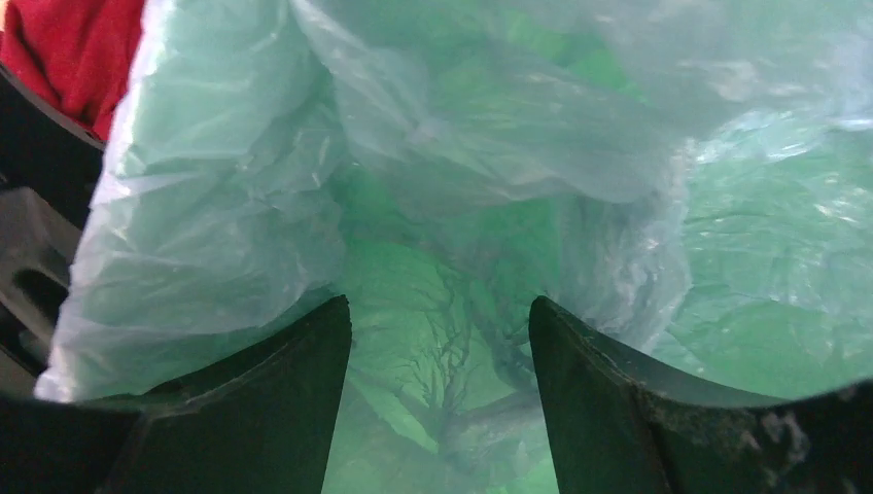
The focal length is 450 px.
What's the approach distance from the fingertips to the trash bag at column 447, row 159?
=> About 1.5 in along the axis.
